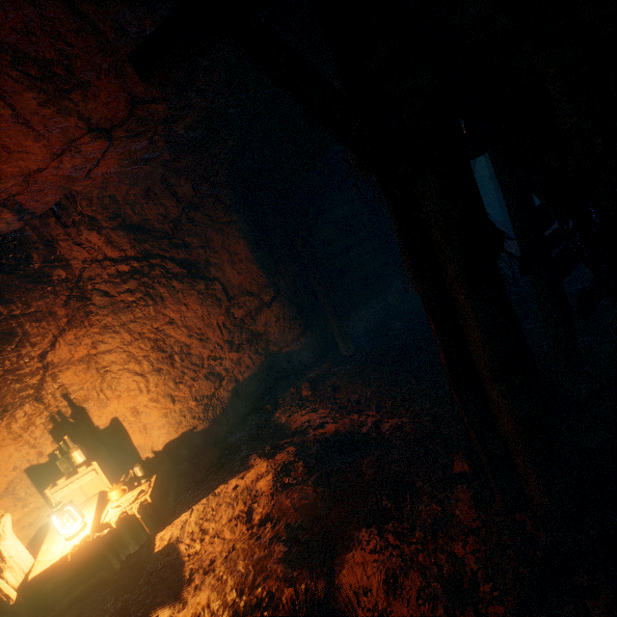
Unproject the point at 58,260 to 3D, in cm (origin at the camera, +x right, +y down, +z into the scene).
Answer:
(-391, -75, 482)

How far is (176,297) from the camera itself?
222 inches

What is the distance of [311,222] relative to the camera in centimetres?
681

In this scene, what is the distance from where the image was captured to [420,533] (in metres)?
2.65

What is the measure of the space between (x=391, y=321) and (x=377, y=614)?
6020 mm

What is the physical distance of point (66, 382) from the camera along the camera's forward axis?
504 cm

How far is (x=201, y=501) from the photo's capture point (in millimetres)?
4047

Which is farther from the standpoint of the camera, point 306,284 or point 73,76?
point 306,284

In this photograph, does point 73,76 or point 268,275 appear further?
point 268,275

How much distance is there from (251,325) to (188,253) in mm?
1924

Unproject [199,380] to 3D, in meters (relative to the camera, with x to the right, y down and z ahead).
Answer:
(-2.07, 1.36, 5.82)

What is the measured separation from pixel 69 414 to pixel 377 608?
17.3ft

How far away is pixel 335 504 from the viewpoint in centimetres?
322

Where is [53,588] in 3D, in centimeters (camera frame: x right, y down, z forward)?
(-273, 299, 330)

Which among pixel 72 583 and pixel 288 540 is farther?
pixel 72 583

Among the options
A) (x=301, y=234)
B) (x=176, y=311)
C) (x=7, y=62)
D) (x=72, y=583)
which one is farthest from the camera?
(x=301, y=234)

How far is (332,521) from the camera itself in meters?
3.06

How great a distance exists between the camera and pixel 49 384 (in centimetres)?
493

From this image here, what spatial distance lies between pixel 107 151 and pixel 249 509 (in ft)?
14.5

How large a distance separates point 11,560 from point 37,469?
181cm

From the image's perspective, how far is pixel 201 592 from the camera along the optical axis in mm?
2830

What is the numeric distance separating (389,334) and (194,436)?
4490 mm

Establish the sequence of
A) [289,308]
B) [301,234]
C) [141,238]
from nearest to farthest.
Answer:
1. [141,238]
2. [301,234]
3. [289,308]
